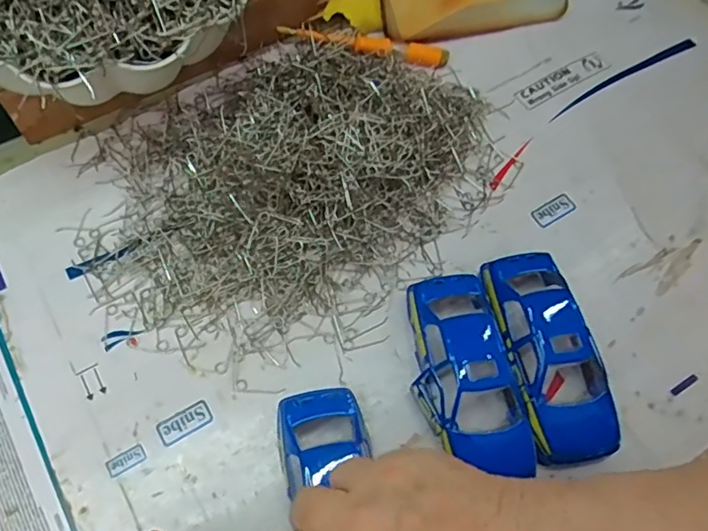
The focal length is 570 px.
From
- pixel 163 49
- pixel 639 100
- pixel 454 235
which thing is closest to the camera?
pixel 163 49

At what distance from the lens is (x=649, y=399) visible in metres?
0.383

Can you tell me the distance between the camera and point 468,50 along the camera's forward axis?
0.475 m

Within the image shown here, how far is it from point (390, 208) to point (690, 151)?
24.3 centimetres

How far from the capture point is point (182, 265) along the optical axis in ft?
1.247

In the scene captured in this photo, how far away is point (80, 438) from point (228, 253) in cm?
14.6

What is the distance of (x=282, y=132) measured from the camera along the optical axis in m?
0.378

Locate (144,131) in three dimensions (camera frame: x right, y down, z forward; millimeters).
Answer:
(-163, -104, 423)

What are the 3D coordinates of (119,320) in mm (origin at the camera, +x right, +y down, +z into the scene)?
(-155, 36, 363)

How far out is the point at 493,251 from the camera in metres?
0.414

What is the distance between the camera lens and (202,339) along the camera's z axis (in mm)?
363

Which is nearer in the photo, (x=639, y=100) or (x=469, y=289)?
(x=469, y=289)

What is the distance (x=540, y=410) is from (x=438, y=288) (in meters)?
0.091

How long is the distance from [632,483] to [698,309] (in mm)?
223

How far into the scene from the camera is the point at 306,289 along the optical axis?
382 millimetres

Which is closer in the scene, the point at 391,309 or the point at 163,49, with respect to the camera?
the point at 163,49

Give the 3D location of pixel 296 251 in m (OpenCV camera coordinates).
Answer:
(-0.040, -0.010, 0.385)

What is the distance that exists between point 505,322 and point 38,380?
0.969 ft

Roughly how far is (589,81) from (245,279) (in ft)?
1.118

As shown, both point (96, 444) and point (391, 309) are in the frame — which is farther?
point (391, 309)

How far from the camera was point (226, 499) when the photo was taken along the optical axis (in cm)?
32.8

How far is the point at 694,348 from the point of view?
0.399m

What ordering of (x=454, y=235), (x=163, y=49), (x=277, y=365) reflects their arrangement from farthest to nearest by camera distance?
(x=454, y=235)
(x=277, y=365)
(x=163, y=49)
